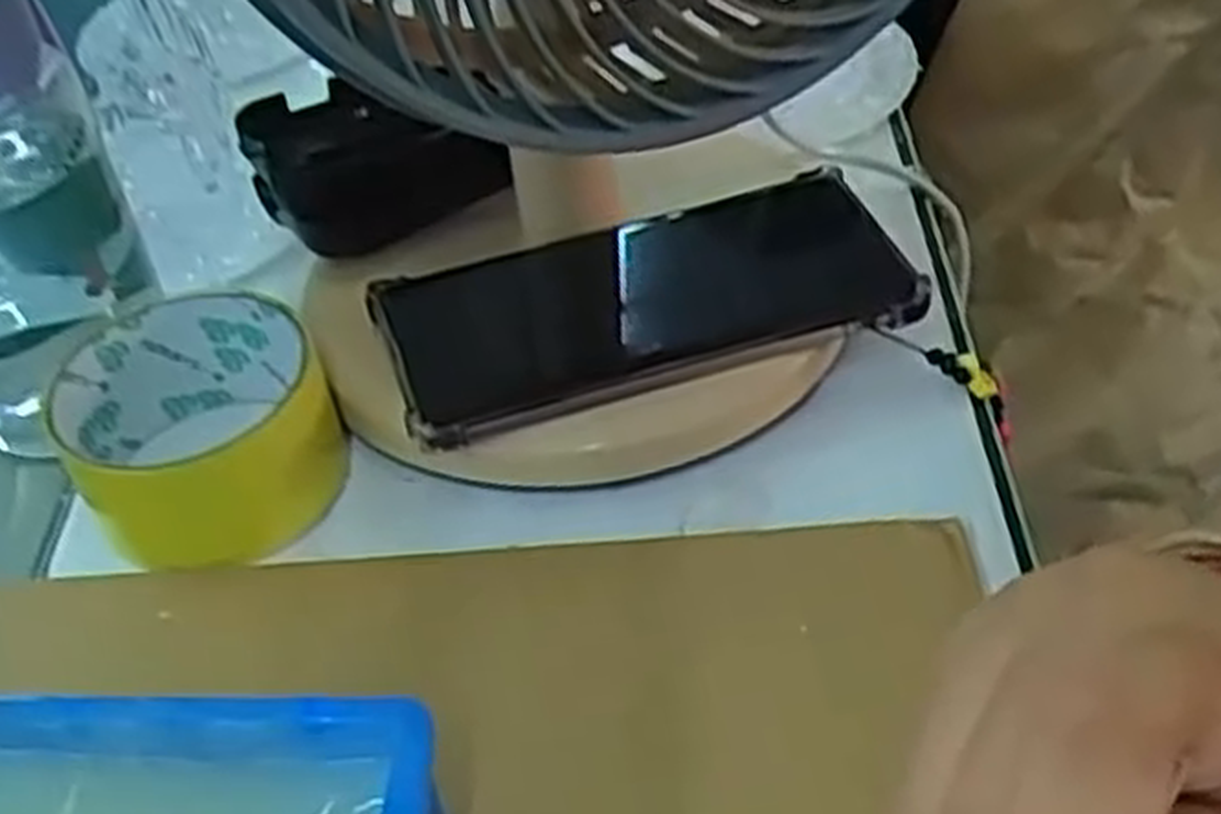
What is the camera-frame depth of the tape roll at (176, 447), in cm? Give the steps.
Opposite edges: (47, 429), (346, 431)
Physical size across the view ≈ 9.3 cm
Apparent size = √((346 - 47)² + (431 - 429)²) = 299 px
Focal length ≈ 1380 px
Depth = focal length · physical size / apparent size = 1380 · 9.3 / 299 = 42.9 cm
